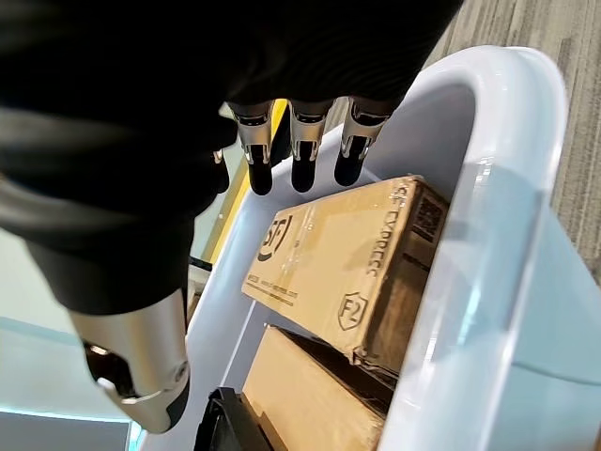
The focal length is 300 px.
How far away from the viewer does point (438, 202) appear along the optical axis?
7.77 inches

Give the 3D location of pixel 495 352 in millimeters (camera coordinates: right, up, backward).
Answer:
(62, -34, -89)

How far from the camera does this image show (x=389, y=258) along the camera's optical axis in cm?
18.4

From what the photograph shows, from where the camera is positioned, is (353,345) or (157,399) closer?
(157,399)

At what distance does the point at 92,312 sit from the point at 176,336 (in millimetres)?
24

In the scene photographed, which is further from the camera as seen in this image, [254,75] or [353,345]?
[353,345]

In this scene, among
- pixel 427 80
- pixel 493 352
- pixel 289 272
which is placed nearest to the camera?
pixel 493 352

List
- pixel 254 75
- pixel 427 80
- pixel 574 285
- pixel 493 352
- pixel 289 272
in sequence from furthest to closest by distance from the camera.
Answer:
pixel 289 272 > pixel 574 285 > pixel 427 80 > pixel 493 352 > pixel 254 75

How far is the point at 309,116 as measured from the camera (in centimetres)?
13.3

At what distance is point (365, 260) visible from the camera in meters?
0.201

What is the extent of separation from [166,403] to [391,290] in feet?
0.448

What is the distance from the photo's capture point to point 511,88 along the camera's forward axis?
0.358 ft

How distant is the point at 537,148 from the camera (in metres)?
0.099

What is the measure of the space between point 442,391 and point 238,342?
13.21 inches

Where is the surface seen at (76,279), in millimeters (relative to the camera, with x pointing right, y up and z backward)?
(-45, -9, -63)

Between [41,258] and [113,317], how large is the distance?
0.020 metres

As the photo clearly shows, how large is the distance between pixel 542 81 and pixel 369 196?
12.5cm

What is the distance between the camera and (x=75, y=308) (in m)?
0.069

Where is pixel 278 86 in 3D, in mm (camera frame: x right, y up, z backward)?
(-2, 41, -79)

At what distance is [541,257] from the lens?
15.9cm

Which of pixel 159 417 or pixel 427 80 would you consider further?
pixel 427 80

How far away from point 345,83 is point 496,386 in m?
0.097

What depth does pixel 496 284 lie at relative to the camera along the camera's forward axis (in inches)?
3.65
